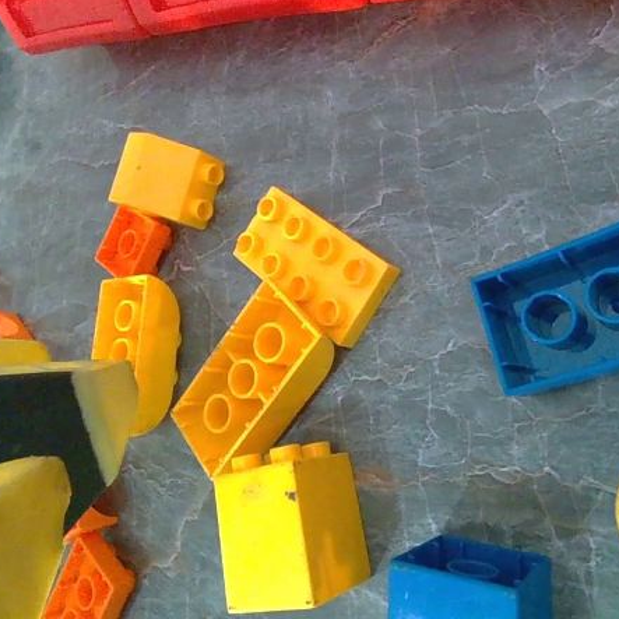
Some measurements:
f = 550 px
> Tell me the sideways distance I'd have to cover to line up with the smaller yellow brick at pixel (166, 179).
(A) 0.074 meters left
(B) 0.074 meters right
(A)
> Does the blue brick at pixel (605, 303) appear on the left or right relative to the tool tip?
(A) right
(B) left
(A)
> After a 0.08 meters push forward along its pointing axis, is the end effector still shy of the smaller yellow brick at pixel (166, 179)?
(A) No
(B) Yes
(B)
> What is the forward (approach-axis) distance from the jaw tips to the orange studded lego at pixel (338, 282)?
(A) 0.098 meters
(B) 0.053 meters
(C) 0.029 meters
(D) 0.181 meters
(A)
